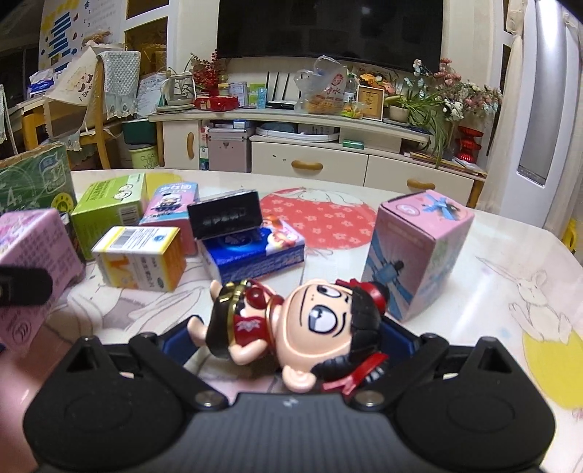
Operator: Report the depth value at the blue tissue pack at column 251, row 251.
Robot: About 6.8 inches.
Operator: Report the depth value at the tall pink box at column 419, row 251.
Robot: About 5.2 inches.
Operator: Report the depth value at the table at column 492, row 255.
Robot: About 9.0 inches.
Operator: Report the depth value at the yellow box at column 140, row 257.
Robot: About 6.0 inches.
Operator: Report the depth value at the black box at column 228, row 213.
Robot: About 6.4 inches.
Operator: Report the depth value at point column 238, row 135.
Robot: About 42.8 inches.
